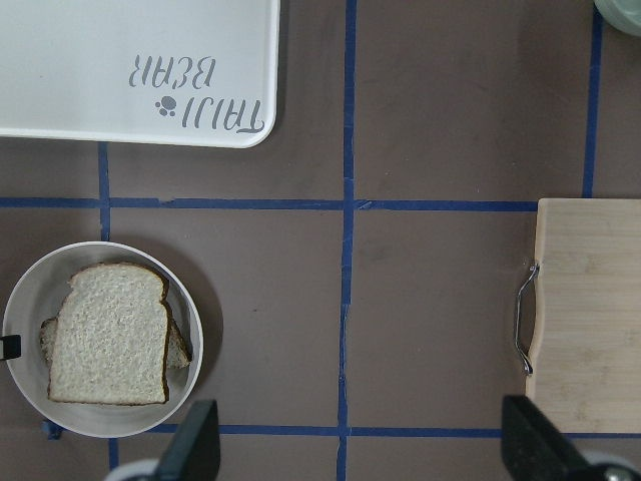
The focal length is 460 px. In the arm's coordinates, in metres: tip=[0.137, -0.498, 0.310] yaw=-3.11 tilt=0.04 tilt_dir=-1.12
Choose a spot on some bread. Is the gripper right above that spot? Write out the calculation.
Bread: at (112, 330)
Spot straight below the gripper: (341, 280)
Offset right in the image ~ -0.218 m
Offset up in the image ~ -0.039 m
Image right, in the arm's axes = (cos(yaw), sin(yaw)) = (cos(-3.11), sin(-3.11)) = (-1.000, -0.032)
Image up, in the arm's axes = (-sin(yaw), cos(yaw)) = (0.032, -1.000)
Move = offset right * image right + offset up * image up = -0.218 * (-1.000, -0.032) + (-0.039) * (0.032, -1.000) = (0.217, 0.046) m
New position = tip + move = (0.137, -0.498) + (0.217, 0.046) = (0.354, -0.452) m
Distance to move = sqrt(0.217**2 + 0.046**2) = 0.222 m
Lined up (within 0.02 m)? 0.222 >= 0.02, so no
